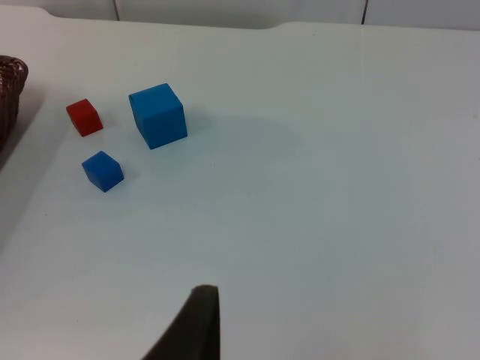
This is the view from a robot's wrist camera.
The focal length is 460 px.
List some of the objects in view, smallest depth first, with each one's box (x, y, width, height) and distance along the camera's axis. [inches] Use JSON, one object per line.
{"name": "small blue cube", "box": [82, 151, 42, 41], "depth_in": 19.4}
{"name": "small blue cube", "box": [129, 83, 59, 66], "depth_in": 20.3}
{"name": "red cube", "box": [66, 99, 37, 37], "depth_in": 21.7}

